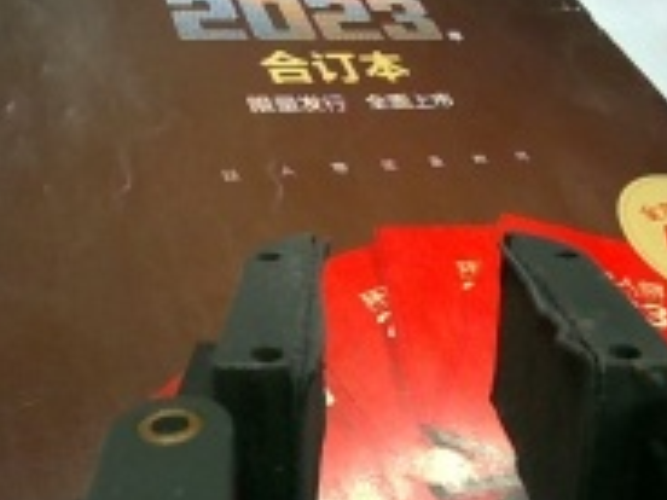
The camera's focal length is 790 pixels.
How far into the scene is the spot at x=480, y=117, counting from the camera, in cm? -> The spot at x=480, y=117 sits about 21.1 cm away.
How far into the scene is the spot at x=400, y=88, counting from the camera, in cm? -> The spot at x=400, y=88 sits about 21.2 cm away.
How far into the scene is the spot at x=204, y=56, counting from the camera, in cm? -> The spot at x=204, y=56 sits about 20.1 cm away.
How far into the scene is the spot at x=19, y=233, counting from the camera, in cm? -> The spot at x=19, y=233 sits about 15.1 cm away.
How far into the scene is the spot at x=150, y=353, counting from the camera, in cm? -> The spot at x=150, y=353 sits about 14.0 cm away.
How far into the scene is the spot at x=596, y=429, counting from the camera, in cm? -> The spot at x=596, y=429 sits about 7.2 cm away.
